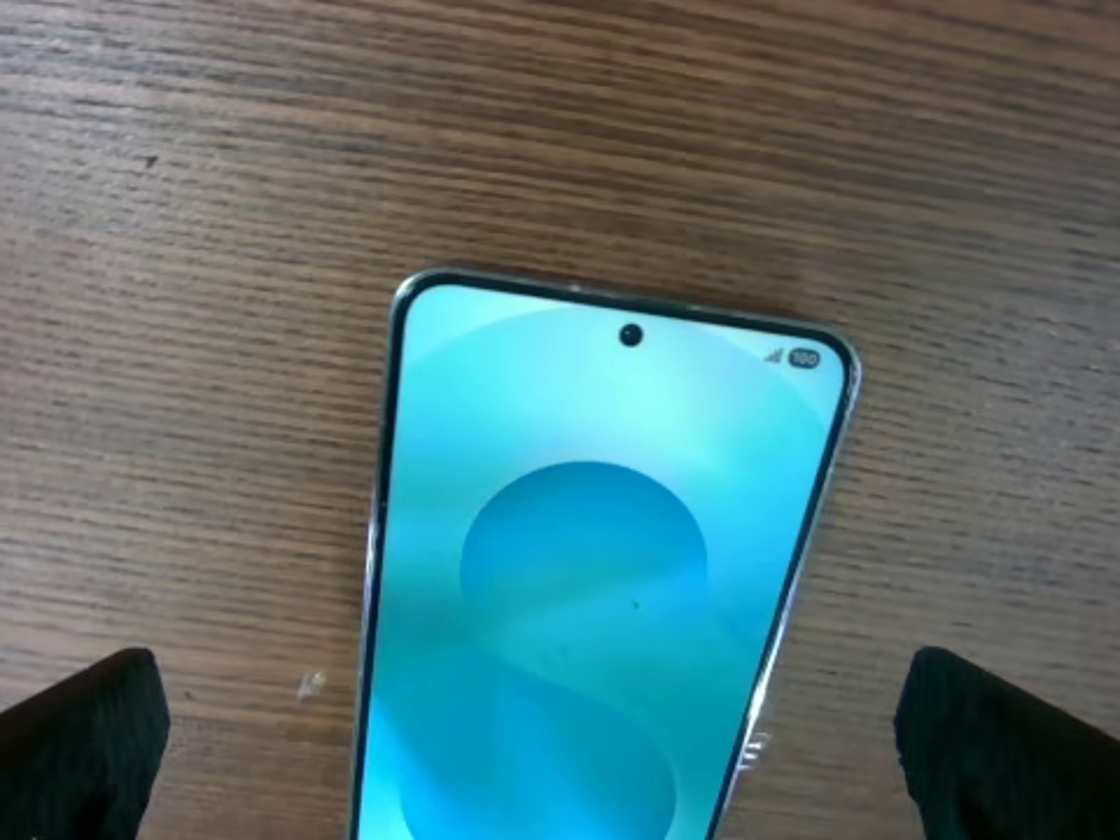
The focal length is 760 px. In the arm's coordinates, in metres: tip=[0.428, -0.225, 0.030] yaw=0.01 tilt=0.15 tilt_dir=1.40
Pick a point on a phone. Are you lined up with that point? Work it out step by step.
Phone: pixel (612, 423)
Going straight down, the gripper lands at: (527, 573)
Gap right in the image ≈ 0.013 m
Gap up in the image ≈ 0.026 m
Image right, in the arm's axes = (cos(yaw), sin(yaw)) = (cos(0.01), sin(0.01)) = (1.000, 0.010)
Image up, in the arm's axes = (-sin(yaw), cos(yaw)) = (-0.010, 1.000)
Move = gap right × image right + gap up × image up = 0.013 × (1.000, 0.010) + 0.026 × (-0.010, 1.000) = (0.013, 0.026) m
Goal = tip + move = (0.428, -0.225) + (0.013, 0.026) = (0.441, -0.199) m
Length of the move = √(0.013² + 0.026²) = 0.029 m
Lined up (within 0.02 m)? 0.029 ≥ 0.02, so no
